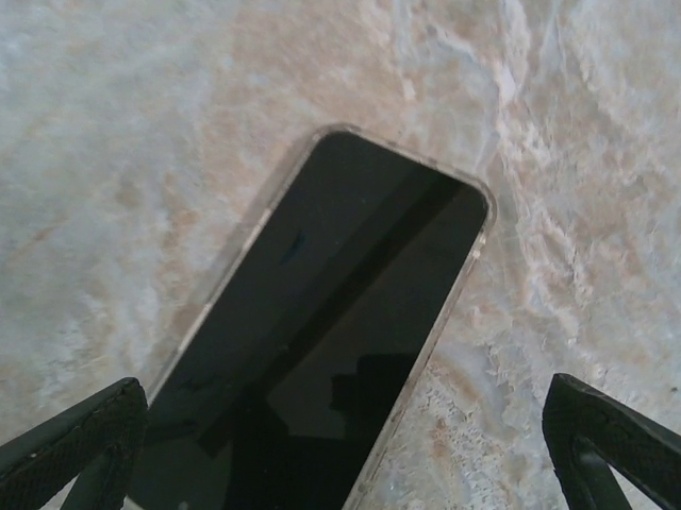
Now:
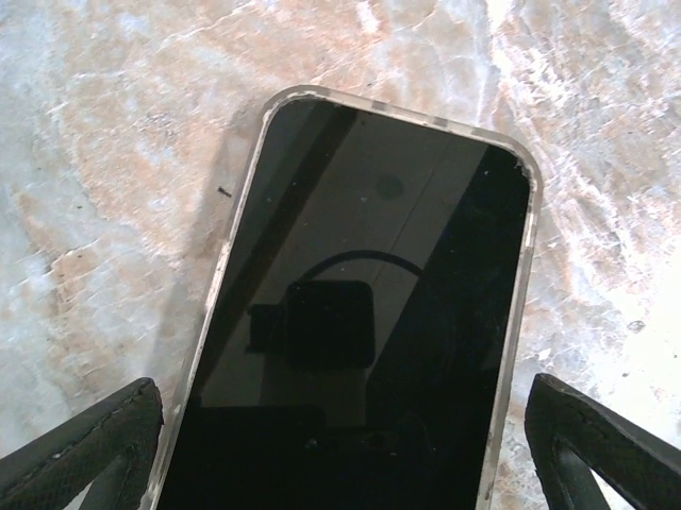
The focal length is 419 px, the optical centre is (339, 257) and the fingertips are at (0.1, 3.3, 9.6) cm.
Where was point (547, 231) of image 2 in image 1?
[513, 254]
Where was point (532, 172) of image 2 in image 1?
[490, 206]
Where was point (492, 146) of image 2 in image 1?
[465, 184]
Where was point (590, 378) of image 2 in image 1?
[526, 372]
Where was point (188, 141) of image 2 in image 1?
[271, 154]
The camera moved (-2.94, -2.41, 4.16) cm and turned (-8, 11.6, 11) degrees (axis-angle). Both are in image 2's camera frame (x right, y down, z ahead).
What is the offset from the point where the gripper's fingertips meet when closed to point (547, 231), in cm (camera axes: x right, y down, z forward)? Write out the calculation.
Same point in image 1: (513, 254)
Lens distortion: small
Corrected for the turn = (513, 254) rotated by (8, -11.6, -11) degrees = (413, 173)
Shift in x = 413 - 547 = -134 px
Pixels from centre = 413 - 339 = 74 px
Depth = (focal length * move right - pixels from centre * move ahead) / shift = (419 * (-2.94) - 74 * 4.16) / (-134) = (-1231.86 - 307.84) / (-134) = -1539.7 / (-134) = 11.5 cm
Right of the camera = (x - centre x) * depth / focal length = (547 - 339) * 11.5 / 419 = 5.7 cm
Down from the camera = (y - centre y) * depth / focal length = (231 - 257) * 11.5 / 419 = -0.7 cm
From the fingertips = (right, down, depth) - fingertips = (5.7, -0.7, 11.5) - (0.1, 3.3, 9.6) = (5.6, -4.0, 1.9) cm
If I closed now, would that point be between the fingertips? no
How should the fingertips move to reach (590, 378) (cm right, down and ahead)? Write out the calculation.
Same point in image 1: (526, 372)
Lens distortion: small
Corrected for the turn = (526, 372) rotated by (8, -11.6, -11) degrees = (440, 279)
Shift in x = 440 - 590 = -150 px
Pixels from centre = 440 - 339 = 101 px
Depth = (focal length * move right - pixels from centre * move ahead) / shift = (419 * (-2.94) - 101 * 4.16) / (-150) = (-1231.86 - 420.16) / (-150) = -1652.02 / (-150) = 11.0 cm
Right of the camera = (x - centre x) * depth / focal length = (590 - 339) * 11.0 / 419 = 6.6 cm
Down from the camera = (y - centre y) * depth / focal length = (378 - 257) * 11.0 / 419 = 3.2 cm
From the fingertips = (right, down, depth) - fingertips = (6.6, 3.2, 11.0) - (0.1, 3.3, 9.6) = (6.5, -0.1, 1.4) cm
If I closed now, would that point be between the fingertips? no
